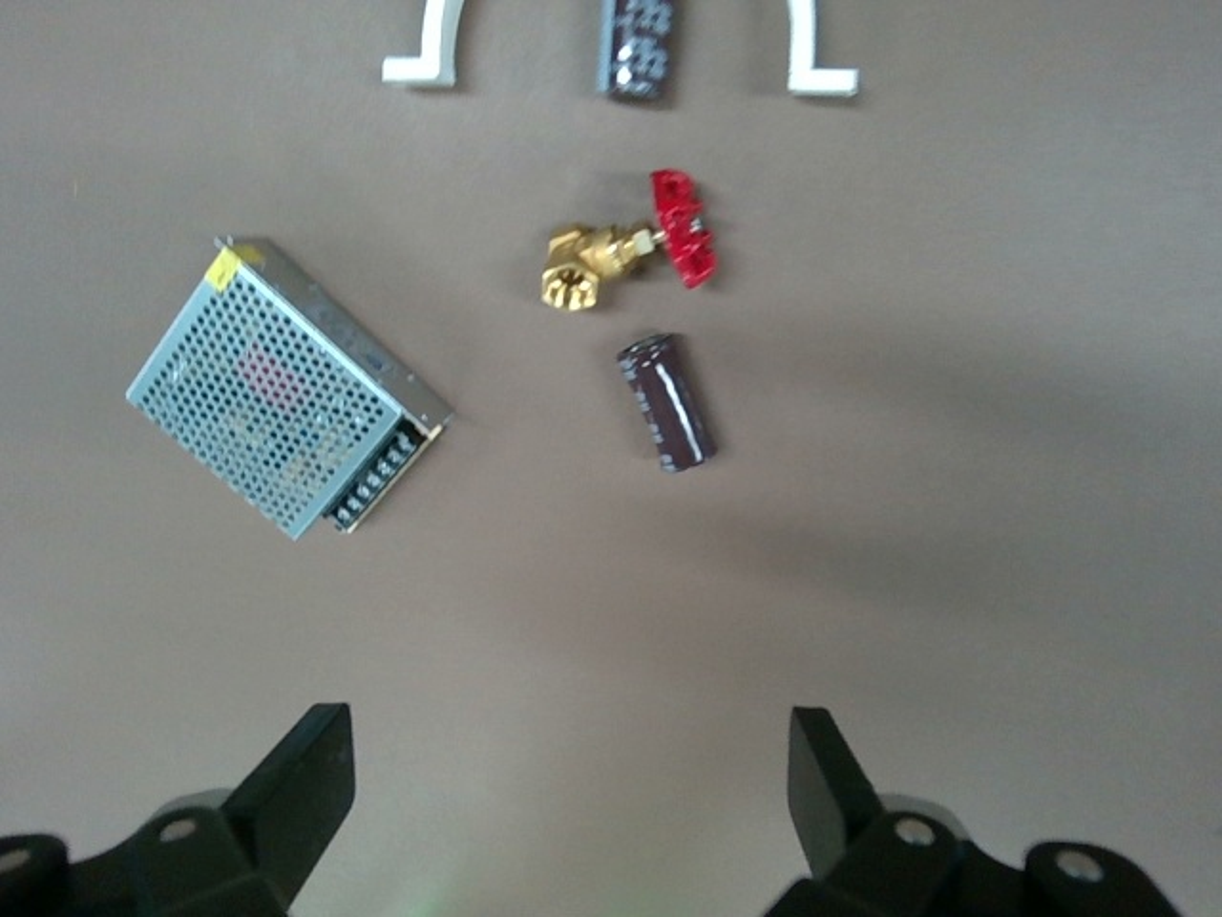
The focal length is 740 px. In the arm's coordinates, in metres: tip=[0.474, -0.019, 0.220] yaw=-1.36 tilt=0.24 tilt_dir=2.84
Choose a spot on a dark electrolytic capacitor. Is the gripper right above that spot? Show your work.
Dark electrolytic capacitor: at (652, 363)
Spot straight below the gripper: (649, 456)
Offset right in the picture: about 0.004 m
Offset up in the picture: about 0.052 m
Picture right, in the arm's axes = (cos(yaw), sin(yaw)) = (cos(-1.36), sin(-1.36)) = (0.209, -0.978)
Picture up, in the arm's axes = (-sin(yaw), cos(yaw)) = (0.978, 0.209)
Move = offset right * picture right + offset up * picture up = 0.004 * (0.209, -0.978) + 0.052 * (0.978, 0.209) = (0.052, 0.007) m
Goal = tip + move = (0.474, -0.019) + (0.052, 0.007) = (0.526, -0.012) m
Length of the move = sqrt(0.052^2 + 0.007^2) = 0.052 m
Lined up (within 0.02 m)? 0.052 >= 0.02, so no
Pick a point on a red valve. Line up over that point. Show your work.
Red valve: at (680, 211)
Spot straight below the gripper: (649, 456)
Offset right in the picture: about 0.018 m
Offset up in the picture: about 0.118 m
Picture right, in the arm's axes = (cos(yaw), sin(yaw)) = (cos(-1.36), sin(-1.36)) = (0.209, -0.978)
Picture up, in the arm's axes = (-sin(yaw), cos(yaw)) = (0.978, 0.209)
Move = offset right * picture right + offset up * picture up = 0.018 * (0.209, -0.978) + 0.118 * (0.978, 0.209) = (0.119, 0.007) m
Goal = tip + move = (0.474, -0.019) + (0.119, 0.007) = (0.593, -0.012) m
Length of the move = sqrt(0.119^2 + 0.007^2) = 0.119 m
Lined up already (within 0.02 m)? 0.119 >= 0.02, so no
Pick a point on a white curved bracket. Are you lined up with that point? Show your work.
White curved bracket: at (430, 67)
Spot straight below the gripper: (649, 456)
Offset right in the picture: about -0.088 m
Offset up in the picture: about 0.179 m
Picture right, in the arm's axes = (cos(yaw), sin(yaw)) = (cos(-1.36), sin(-1.36)) = (0.209, -0.978)
Picture up, in the arm's axes = (-sin(yaw), cos(yaw)) = (0.978, 0.209)
Move = offset right * picture right + offset up * picture up = -0.088 * (0.209, -0.978) + 0.179 * (0.978, 0.209) = (0.157, 0.123) m
Goal = tip + move = (0.474, -0.019) + (0.157, 0.123) = (0.631, 0.104) m
Length of the move = sqrt(0.157^2 + 0.123^2) = 0.199 m
Lined up (within 0.02 m)? 0.199 >= 0.02, so no
